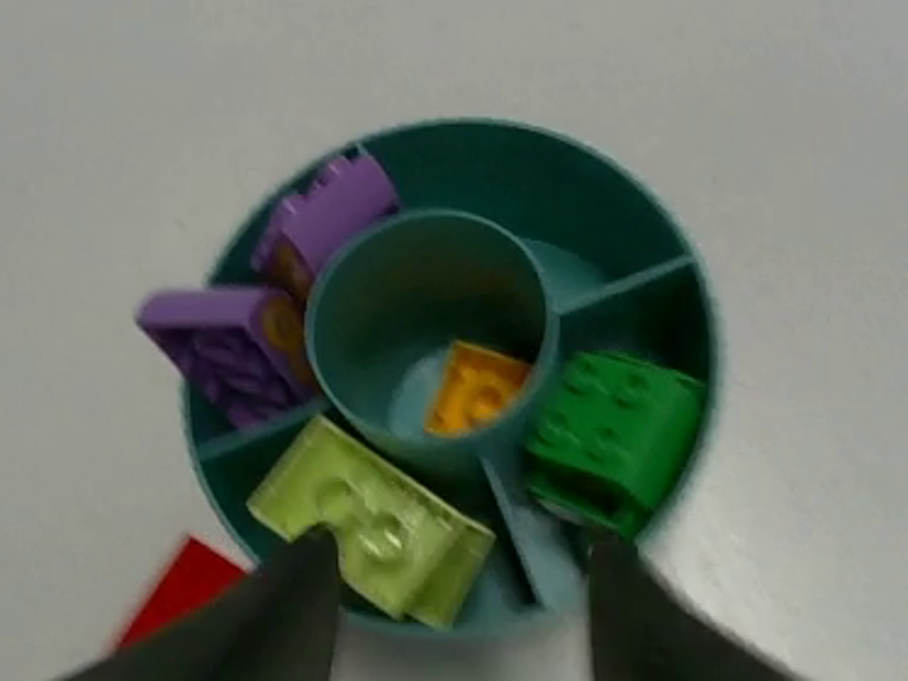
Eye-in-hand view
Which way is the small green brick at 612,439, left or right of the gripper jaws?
Right.
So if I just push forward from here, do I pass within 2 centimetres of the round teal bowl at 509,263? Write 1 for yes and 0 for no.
0
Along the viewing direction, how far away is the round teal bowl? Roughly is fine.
~25 centimetres.
